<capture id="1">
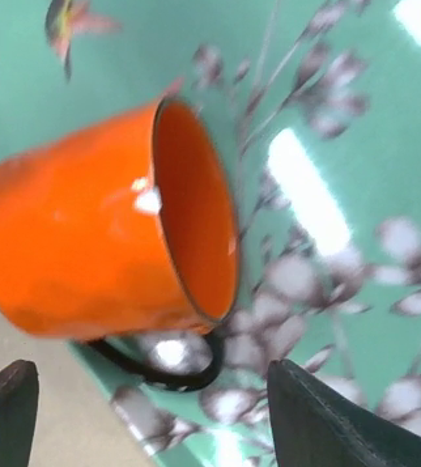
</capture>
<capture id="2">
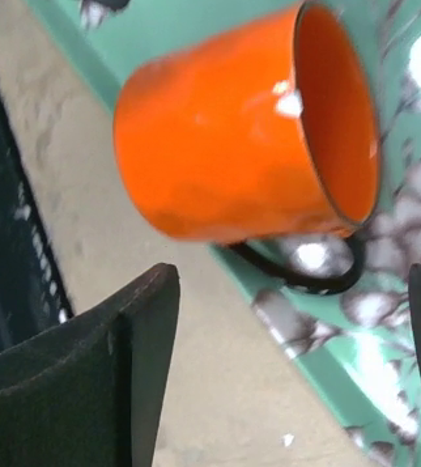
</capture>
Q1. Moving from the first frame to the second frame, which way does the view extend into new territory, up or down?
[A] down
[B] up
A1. A

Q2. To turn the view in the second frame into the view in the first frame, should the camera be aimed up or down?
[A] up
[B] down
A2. A

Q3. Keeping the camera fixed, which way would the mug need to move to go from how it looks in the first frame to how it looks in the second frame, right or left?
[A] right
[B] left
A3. A

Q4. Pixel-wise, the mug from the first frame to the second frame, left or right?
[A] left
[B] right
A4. B

